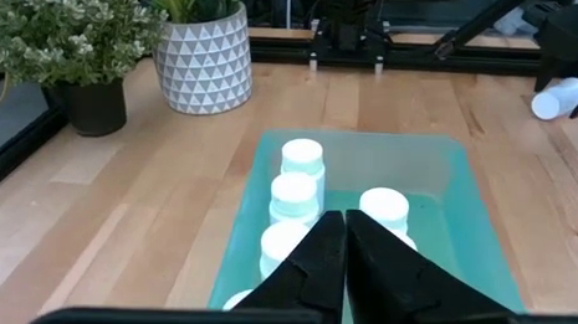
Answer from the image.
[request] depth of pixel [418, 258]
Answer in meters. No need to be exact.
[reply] Roughly 0.08m.
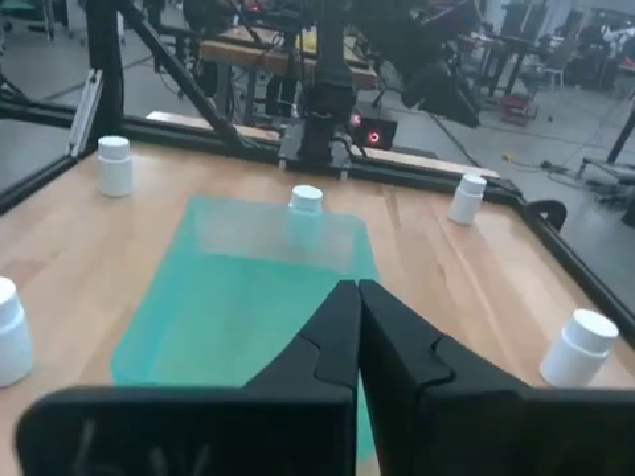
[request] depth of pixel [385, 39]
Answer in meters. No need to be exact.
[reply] Roughly 0.52m.
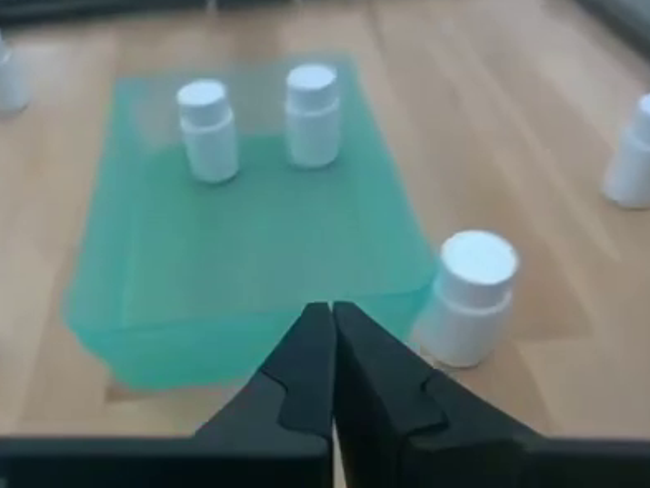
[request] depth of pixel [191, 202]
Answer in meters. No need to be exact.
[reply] Roughly 0.40m.
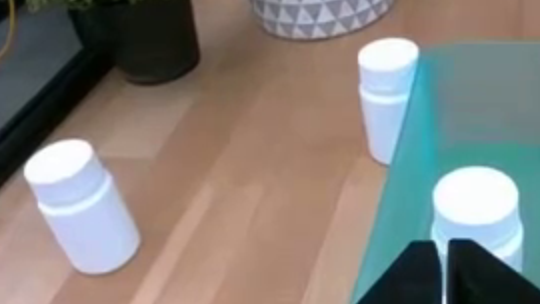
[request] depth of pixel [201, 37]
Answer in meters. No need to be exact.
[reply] Roughly 0.60m.
